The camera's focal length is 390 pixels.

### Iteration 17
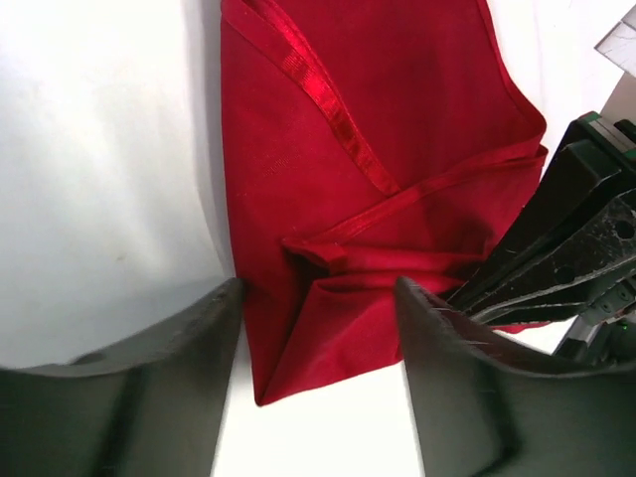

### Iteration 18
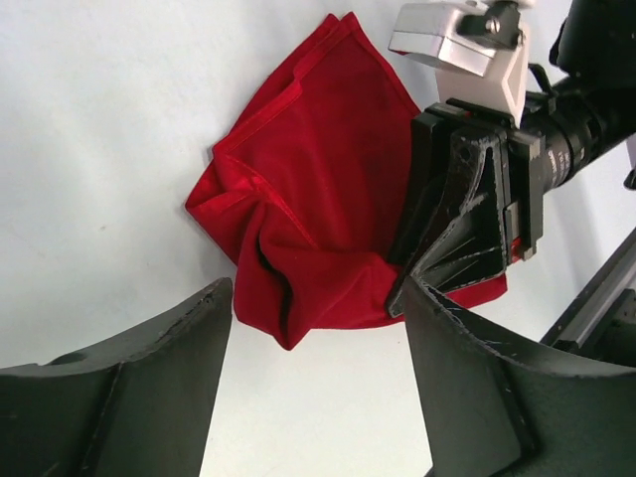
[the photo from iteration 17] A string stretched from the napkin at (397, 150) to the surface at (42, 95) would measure 153mm.
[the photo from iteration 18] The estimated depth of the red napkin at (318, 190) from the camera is 244mm.
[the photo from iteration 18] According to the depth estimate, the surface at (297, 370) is 230mm from the camera.
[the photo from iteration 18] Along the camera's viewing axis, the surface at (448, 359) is 97mm out.
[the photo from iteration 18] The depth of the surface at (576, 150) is 218mm.
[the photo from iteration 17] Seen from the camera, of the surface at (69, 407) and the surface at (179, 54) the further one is the surface at (179, 54).
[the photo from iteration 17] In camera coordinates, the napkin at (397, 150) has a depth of 205mm.
